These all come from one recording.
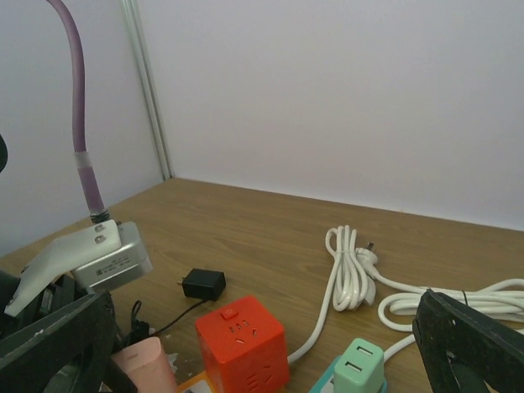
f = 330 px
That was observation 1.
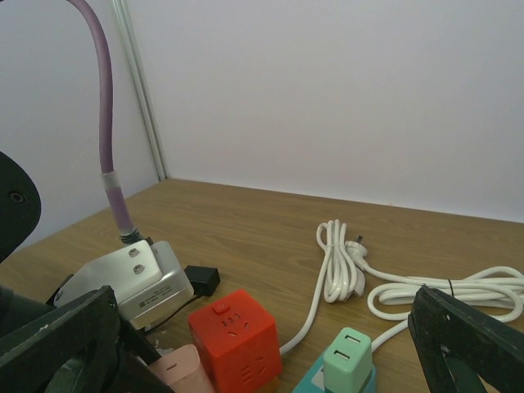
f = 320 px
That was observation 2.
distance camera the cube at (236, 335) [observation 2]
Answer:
~0.255 m
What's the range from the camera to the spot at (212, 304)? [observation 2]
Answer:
~0.295 m
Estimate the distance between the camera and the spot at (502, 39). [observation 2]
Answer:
~0.448 m
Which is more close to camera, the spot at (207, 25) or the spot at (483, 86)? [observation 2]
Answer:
the spot at (483, 86)
